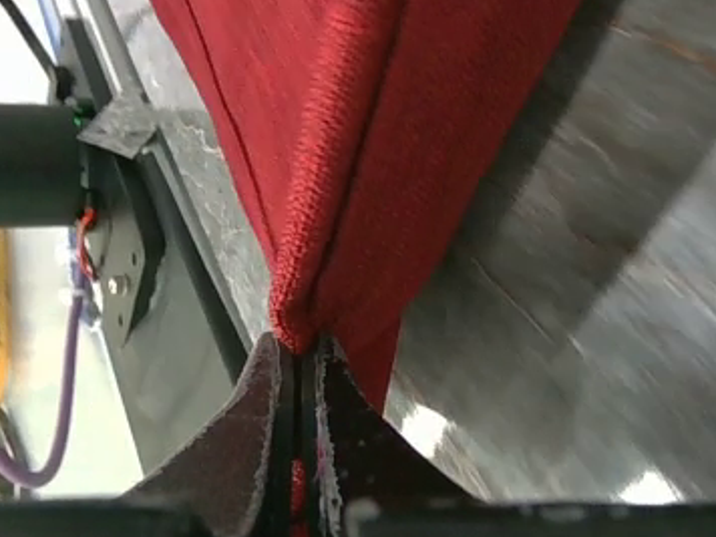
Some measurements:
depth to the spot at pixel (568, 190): 14.0 cm
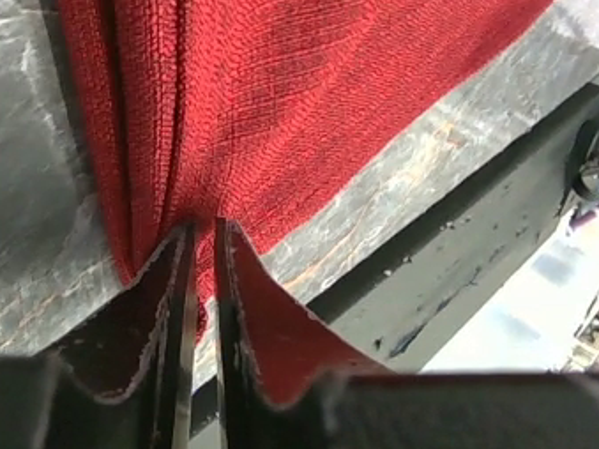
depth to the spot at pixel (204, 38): 11.6 cm
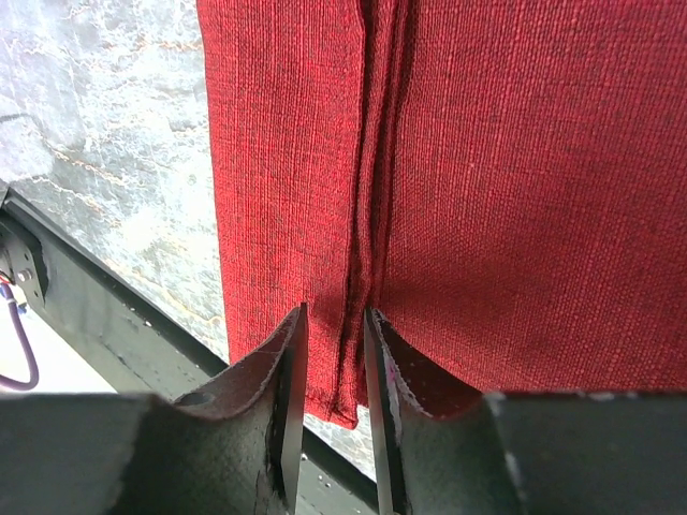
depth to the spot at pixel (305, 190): 14.0 cm
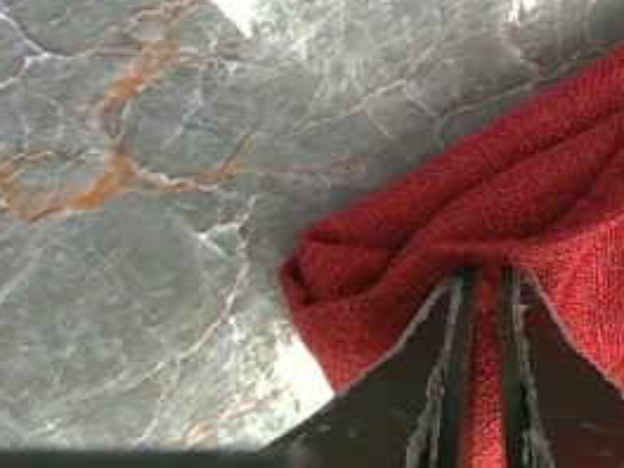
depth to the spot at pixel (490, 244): 14.6 cm
